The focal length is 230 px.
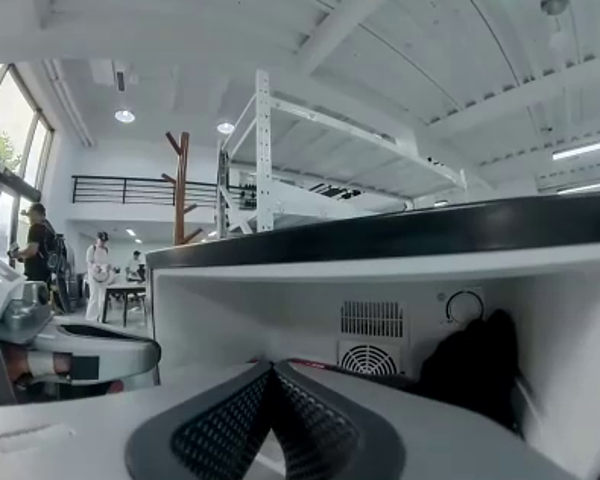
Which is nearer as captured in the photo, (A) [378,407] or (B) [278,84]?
(A) [378,407]

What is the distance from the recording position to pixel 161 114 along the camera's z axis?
4444mm

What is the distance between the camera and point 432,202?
2234 millimetres

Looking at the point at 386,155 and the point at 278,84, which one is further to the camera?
the point at 278,84

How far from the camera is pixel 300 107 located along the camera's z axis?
0.889 m

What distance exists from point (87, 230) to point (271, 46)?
6.891 metres

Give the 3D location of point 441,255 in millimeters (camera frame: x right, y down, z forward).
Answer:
(63, 7, 94)

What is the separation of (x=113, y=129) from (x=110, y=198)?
6.263ft

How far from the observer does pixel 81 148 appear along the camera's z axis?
472.7cm

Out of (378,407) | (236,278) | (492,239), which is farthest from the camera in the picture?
(236,278)

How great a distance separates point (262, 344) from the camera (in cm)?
36.6

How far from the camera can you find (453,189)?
188.8cm

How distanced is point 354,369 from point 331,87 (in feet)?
7.067

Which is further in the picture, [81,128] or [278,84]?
[81,128]

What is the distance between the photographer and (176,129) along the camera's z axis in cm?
510.5

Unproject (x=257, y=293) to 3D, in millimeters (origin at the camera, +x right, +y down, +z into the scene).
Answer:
(-70, 89, 367)

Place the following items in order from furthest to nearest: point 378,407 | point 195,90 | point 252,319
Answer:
point 195,90, point 252,319, point 378,407

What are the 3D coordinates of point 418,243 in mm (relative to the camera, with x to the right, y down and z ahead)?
(54, 1, 100)

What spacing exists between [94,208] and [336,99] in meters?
6.748

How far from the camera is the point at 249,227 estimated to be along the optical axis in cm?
91.2

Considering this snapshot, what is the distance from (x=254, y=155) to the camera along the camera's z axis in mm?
1271

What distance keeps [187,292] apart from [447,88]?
2.849m

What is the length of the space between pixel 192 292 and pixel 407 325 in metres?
0.284
